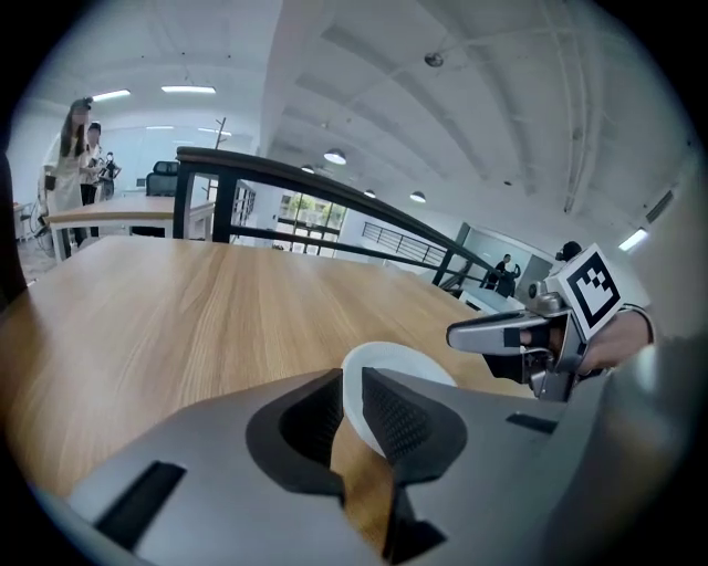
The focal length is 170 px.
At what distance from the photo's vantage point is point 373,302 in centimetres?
36.2

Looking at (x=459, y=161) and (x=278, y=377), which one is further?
(x=459, y=161)

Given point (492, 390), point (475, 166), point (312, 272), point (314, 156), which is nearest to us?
point (492, 390)

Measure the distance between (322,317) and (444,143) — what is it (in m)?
5.283

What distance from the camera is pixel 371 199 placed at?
656mm

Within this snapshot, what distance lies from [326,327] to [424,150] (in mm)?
5719

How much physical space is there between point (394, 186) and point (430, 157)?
2.749 meters

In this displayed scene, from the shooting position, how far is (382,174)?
620.2 cm

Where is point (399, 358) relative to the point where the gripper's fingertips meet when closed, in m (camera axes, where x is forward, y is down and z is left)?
(0.089, 0.039, -0.051)

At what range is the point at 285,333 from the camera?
0.200m

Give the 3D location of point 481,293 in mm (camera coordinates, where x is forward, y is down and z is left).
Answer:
(1188, 61, -1059)

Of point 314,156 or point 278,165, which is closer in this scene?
point 278,165

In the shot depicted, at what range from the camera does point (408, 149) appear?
4.029 metres

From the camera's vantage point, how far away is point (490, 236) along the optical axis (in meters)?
4.711

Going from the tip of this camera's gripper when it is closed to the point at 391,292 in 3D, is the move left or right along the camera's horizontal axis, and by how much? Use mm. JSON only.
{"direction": "right", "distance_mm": 96}

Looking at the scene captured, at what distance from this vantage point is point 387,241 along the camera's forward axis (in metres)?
7.331

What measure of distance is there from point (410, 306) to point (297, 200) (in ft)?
25.565

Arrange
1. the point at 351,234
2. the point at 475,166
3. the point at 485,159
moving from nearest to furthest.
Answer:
1. the point at 485,159
2. the point at 475,166
3. the point at 351,234

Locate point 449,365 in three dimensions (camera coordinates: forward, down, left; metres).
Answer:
(0.235, 0.129, -0.156)

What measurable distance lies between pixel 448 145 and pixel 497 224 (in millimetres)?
2720

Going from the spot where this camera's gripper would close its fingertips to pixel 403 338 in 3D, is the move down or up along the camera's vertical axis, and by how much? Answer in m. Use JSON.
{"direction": "down", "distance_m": 0.036}

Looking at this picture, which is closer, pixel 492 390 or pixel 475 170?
pixel 492 390

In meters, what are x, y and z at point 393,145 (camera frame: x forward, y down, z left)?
(4.039, -4.190, -1.176)

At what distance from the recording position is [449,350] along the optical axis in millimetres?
273

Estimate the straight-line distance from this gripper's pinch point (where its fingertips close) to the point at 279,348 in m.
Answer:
0.113

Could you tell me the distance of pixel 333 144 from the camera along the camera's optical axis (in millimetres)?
4720

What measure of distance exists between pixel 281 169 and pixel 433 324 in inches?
24.49
